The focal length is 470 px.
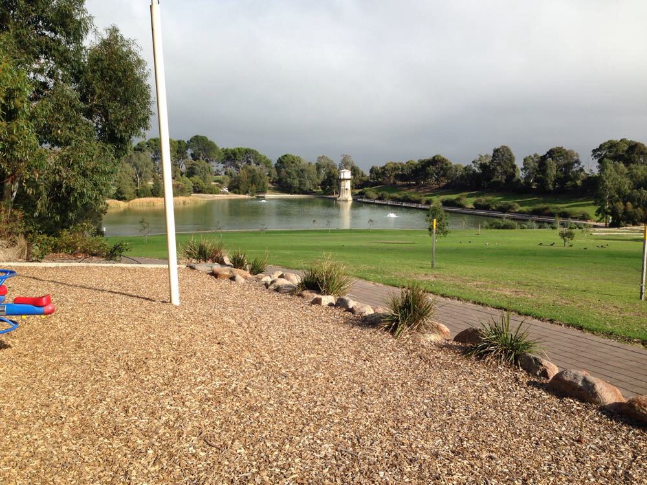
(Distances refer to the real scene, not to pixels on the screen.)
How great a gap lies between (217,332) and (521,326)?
163 inches

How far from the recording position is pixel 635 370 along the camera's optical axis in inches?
193

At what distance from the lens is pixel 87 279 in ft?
26.1

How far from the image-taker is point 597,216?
55.2m

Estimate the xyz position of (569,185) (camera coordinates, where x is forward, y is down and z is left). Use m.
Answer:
(74.62, -8.95, -38.80)

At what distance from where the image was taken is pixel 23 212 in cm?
1216

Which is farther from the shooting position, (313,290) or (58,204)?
(58,204)

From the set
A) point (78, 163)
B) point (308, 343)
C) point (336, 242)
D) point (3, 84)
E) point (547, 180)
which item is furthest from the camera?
point (547, 180)

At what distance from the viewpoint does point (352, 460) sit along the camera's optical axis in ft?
9.39

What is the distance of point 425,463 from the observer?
9.37 feet

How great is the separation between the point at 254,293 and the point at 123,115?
813cm

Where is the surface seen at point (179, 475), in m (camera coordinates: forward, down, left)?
(2.63, 1.30, 0.80)

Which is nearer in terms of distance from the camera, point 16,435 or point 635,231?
point 16,435

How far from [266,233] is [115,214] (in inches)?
1294

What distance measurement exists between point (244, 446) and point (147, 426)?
2.29 ft

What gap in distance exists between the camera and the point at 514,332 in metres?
6.09

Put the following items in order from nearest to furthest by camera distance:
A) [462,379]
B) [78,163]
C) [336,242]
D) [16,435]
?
[16,435]
[462,379]
[78,163]
[336,242]

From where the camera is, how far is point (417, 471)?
277cm

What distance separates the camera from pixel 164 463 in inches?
107

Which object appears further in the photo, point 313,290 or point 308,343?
point 313,290

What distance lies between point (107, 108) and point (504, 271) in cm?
1146

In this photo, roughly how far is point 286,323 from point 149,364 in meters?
1.94

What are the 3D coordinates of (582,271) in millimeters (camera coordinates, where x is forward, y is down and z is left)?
(12750, 777, -6996)
